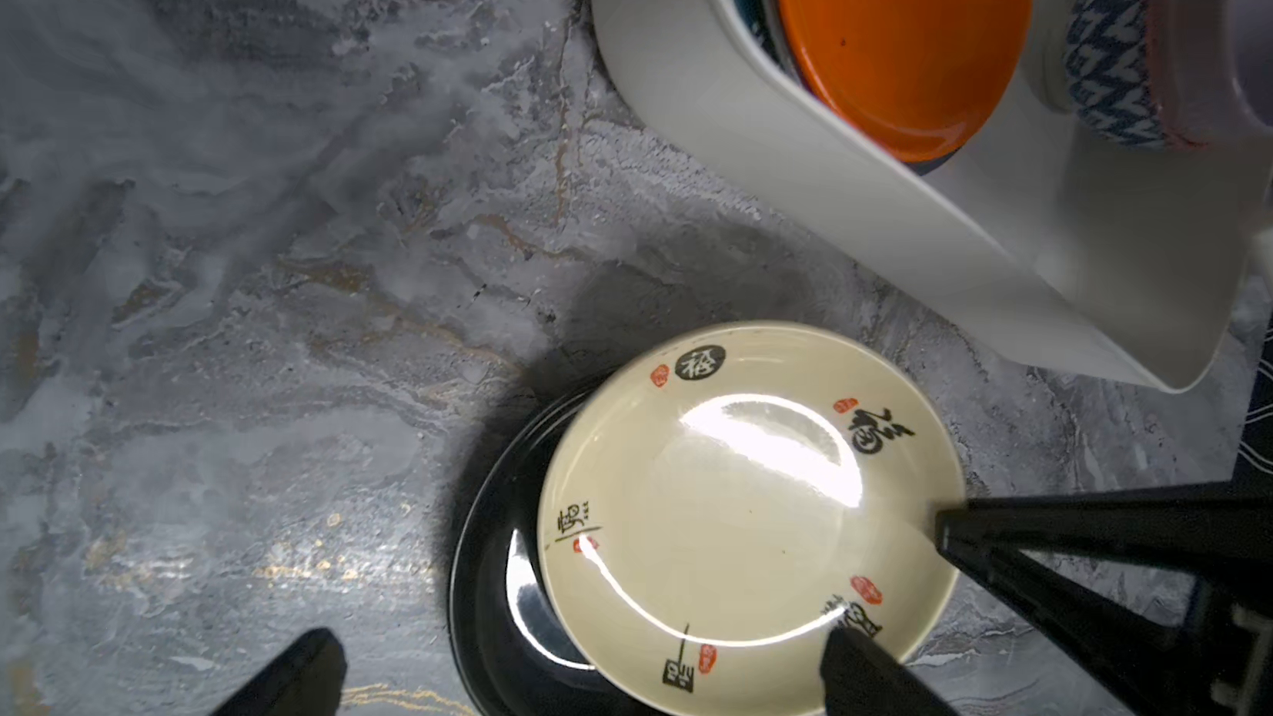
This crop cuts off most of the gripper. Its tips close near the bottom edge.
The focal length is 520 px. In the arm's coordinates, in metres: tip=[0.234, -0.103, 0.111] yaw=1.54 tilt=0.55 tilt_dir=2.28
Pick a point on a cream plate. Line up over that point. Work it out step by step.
Cream plate: pixel (753, 473)
Going straight down, the gripper lands at: (461, 483)
Error right in the image ≈ 0.105 m
Error up in the image ≈ 0.000 m
Image right, in the arm's axes = (cos(yaw), sin(yaw)) = (cos(1.54), sin(1.54)) = (0.031, 1.000)
Image up, in the arm's axes = (-sin(yaw), cos(yaw)) = (-1.000, 0.031)
Move = error right × image right + error up × image up = 0.105 × (0.031, 1.000) + 0.000 × (-1.000, 0.031) = (0.003, 0.105) m
Target = tip + move = (0.234, -0.103) + (0.003, 0.105) = (0.237, 0.002) m
Length of the move = √(0.003² + 0.105²) = 0.105 m
Lined up to begin with (within 0.02 m)? 0.105 ≥ 0.02, so no
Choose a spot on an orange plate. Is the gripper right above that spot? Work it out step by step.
Orange plate: pixel (907, 8)
Going straight down, the gripper lands at: (461, 483)
Error right in the image ≈ 0.157 m
Error up in the image ≈ 0.162 m
Image right, in the arm's axes = (cos(yaw), sin(yaw)) = (cos(1.54), sin(1.54)) = (0.031, 1.000)
Image up, in the arm's axes = (-sin(yaw), cos(yaw)) = (-1.000, 0.031)
Move = error right × image right + error up × image up = 0.157 × (0.031, 1.000) + 0.162 × (-1.000, 0.031) = (-0.157, 0.162) m
Target = tip + move = (0.234, -0.103) + (-0.157, 0.162) = (0.077, 0.059) m
Length of the move = √((-0.157)² + 0.162²) = 0.226 m
Lined up (within 0.02 m)? 0.226 ≥ 0.02, so no
